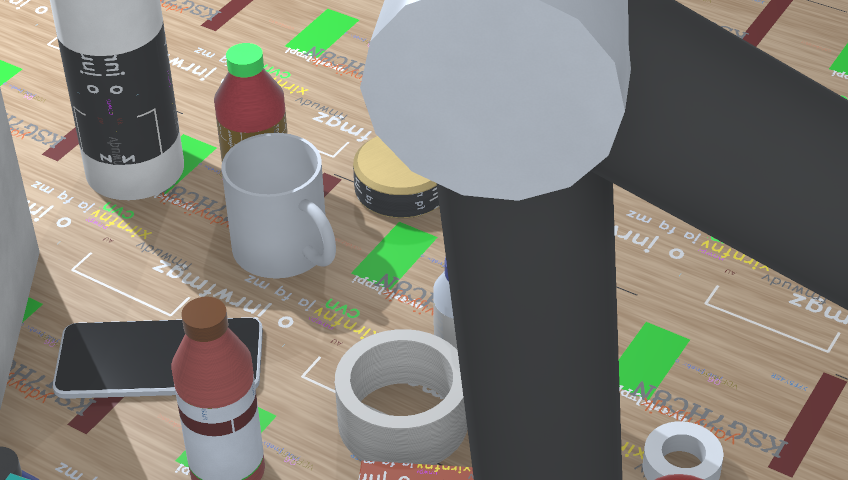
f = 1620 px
> distance camera the phone at (132, 357)
Looks like 4.2 ft.
> Please report how much more distance separates the camera from the mug at (280, 219) than from the bottle at (216, 396).
Estimated 0.7 ft.
> Kindly provide the distance between the surface at (350, 387) and the phone at (132, 357).
They're about 0.6 ft apart.
> Please tell me the depth of the surface at (39, 214) as seen from the camera.
I'd say 4.6 ft.
> Tell me the distance between the camera and the surface at (677, 423).
I'd say 3.9 ft.
> What's the spatial distance between the bottle at (216, 396) and the mug at (280, 219)?
They're about 0.8 ft apart.
> Estimate depth: the surface at (210, 387).
About 3.6 ft.
